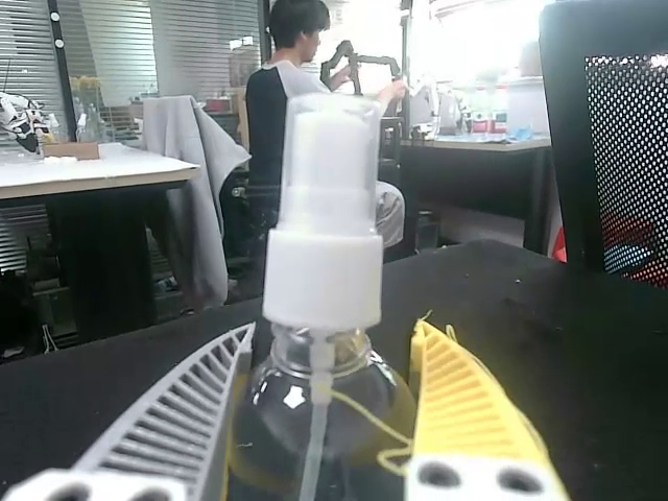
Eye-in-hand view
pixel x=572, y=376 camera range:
250 millimeters
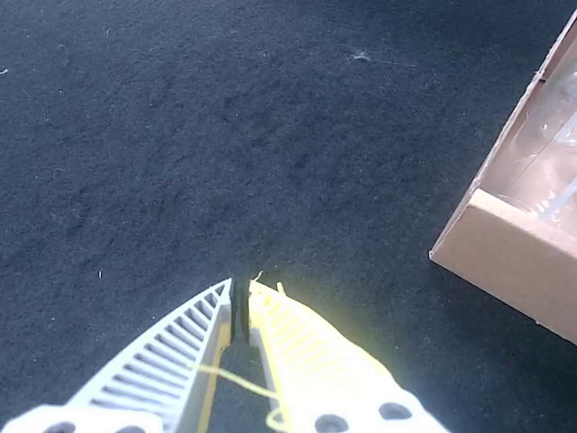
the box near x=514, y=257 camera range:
165 millimeters
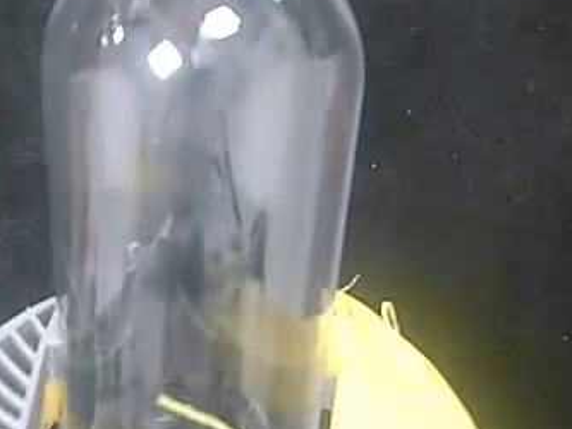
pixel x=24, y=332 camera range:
111 millimeters
